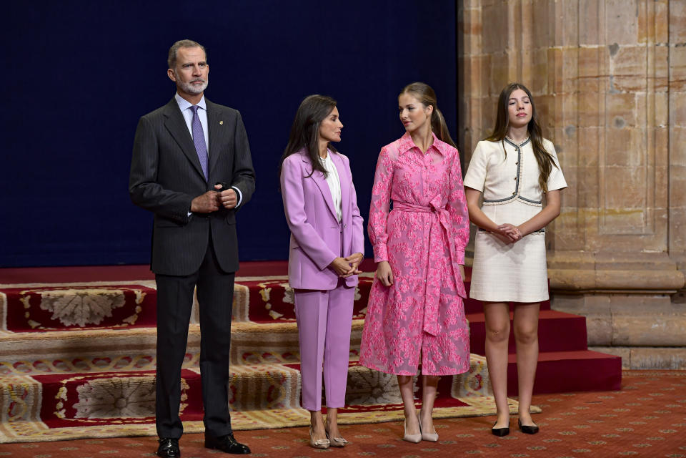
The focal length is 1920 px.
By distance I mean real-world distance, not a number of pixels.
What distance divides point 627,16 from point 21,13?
389cm

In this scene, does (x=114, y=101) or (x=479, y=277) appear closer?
(x=479, y=277)

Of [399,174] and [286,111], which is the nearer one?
[399,174]

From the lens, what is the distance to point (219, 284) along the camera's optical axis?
7504 millimetres

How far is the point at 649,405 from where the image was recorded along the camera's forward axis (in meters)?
9.61

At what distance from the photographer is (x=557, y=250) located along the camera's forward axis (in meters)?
12.4

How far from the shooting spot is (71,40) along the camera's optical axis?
12656 millimetres

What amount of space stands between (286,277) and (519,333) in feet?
9.97

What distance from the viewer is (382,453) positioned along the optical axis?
25.3 ft

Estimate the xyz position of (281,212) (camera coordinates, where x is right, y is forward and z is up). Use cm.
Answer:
(-43, 1352, 12)

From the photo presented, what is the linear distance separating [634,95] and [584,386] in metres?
2.52

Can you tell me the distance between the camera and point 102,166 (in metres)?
12.8

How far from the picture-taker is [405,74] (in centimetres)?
1397

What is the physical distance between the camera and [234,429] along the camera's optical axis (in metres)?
8.36

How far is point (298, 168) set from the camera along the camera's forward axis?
308 inches

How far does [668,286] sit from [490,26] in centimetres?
235

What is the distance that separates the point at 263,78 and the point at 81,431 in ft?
18.2

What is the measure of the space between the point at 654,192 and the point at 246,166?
516 cm

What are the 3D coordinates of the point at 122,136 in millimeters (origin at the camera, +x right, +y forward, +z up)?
(-1475, 12867, 619)

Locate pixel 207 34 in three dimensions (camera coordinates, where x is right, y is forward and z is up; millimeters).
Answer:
(-928, 13172, 1329)
